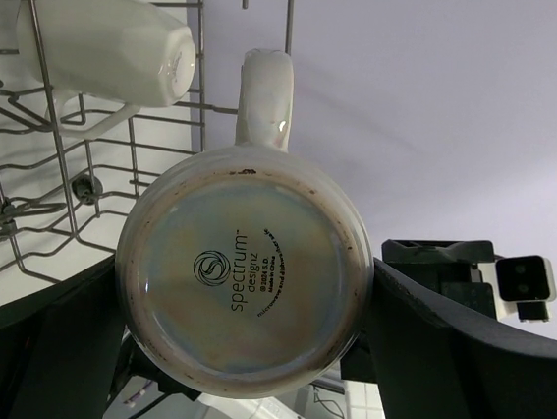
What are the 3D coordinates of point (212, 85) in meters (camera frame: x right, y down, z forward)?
(-0.116, -0.217, 0.671)

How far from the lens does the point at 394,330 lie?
0.114 metres

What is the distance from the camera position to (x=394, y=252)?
334mm

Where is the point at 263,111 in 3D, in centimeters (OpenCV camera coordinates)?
(-0.5, -3.3, 13.2)

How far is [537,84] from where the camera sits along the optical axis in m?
0.556

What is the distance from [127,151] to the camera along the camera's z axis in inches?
20.16

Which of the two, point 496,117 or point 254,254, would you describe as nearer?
point 254,254

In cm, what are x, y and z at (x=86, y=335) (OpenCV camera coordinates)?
(-5.5, 3.6, 10.7)

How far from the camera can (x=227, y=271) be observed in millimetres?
111

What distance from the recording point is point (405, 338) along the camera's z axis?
0.345ft

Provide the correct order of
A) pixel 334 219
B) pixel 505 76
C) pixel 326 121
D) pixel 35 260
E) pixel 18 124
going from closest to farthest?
pixel 334 219, pixel 18 124, pixel 35 260, pixel 505 76, pixel 326 121

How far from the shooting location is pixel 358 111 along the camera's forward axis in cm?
63.3

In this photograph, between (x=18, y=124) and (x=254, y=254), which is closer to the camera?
(x=254, y=254)

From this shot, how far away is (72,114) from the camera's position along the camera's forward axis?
39.1 cm

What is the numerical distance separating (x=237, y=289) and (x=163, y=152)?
531 millimetres

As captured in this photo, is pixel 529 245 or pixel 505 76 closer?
pixel 505 76

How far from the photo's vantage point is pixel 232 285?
11.1 cm

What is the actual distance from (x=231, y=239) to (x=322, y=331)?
39 mm

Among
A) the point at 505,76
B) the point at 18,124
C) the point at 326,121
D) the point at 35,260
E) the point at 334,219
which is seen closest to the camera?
the point at 334,219

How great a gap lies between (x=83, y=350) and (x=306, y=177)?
0.079 meters

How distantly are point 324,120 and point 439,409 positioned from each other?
60.2 centimetres

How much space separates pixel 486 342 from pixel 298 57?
1.996ft

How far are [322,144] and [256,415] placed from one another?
1.469 ft
